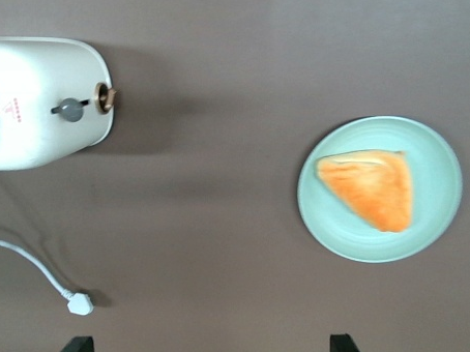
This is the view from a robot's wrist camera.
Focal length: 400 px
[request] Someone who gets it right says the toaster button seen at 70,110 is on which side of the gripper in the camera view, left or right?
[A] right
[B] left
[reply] [B]
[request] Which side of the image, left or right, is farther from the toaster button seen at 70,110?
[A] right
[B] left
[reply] [A]
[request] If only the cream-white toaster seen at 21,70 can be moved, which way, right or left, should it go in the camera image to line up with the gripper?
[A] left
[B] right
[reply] [B]
